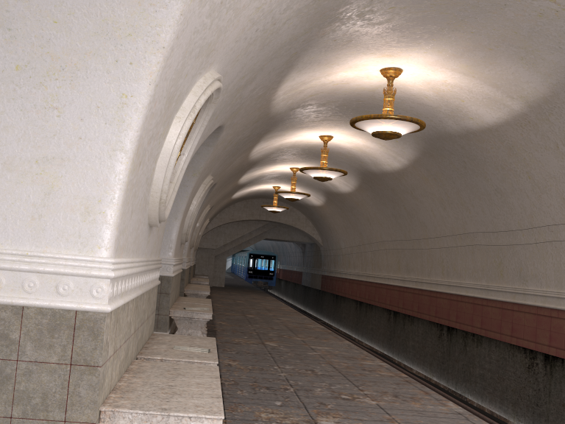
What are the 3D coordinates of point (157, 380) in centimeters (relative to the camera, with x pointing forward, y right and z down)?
(393, -76, 102)

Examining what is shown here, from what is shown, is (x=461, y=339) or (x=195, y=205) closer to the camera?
(x=195, y=205)

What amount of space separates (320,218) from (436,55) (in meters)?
17.8

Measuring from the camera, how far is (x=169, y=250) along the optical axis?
29.7ft

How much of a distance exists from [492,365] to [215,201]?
9524mm

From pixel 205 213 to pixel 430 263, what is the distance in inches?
219

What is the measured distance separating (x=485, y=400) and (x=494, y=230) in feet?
10.1

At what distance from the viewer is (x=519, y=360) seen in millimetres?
10846

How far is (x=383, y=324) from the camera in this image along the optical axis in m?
18.9

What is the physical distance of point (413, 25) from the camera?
7.24 metres

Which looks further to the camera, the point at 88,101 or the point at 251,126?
the point at 251,126

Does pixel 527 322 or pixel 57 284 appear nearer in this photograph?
pixel 57 284

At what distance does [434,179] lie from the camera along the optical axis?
42.6ft

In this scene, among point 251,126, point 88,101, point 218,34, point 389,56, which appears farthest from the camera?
point 251,126

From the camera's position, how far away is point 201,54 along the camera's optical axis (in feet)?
13.0

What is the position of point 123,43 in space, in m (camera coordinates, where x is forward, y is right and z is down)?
(2.98, -0.73, -0.77)

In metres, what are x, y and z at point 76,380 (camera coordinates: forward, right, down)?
(3.05, -0.98, 0.80)

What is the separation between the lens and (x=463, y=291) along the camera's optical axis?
13103 millimetres

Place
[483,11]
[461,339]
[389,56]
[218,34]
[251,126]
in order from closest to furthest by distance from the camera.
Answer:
[218,34] → [483,11] → [389,56] → [251,126] → [461,339]

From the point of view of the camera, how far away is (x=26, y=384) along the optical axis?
9.91 ft

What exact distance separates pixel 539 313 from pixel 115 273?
336 inches

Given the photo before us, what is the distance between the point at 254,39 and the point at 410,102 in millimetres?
5527

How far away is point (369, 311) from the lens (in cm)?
2056
